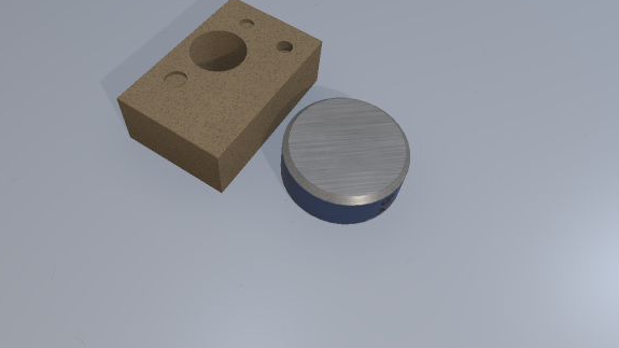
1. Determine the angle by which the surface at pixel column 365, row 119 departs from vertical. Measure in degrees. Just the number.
90
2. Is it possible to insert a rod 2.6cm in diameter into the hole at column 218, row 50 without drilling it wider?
Yep.
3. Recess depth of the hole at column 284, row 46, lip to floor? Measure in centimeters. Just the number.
0.9
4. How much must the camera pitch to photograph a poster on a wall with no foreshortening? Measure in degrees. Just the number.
58
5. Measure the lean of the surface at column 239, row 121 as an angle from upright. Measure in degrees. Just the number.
89
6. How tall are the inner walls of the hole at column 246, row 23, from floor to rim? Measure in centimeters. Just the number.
0.4
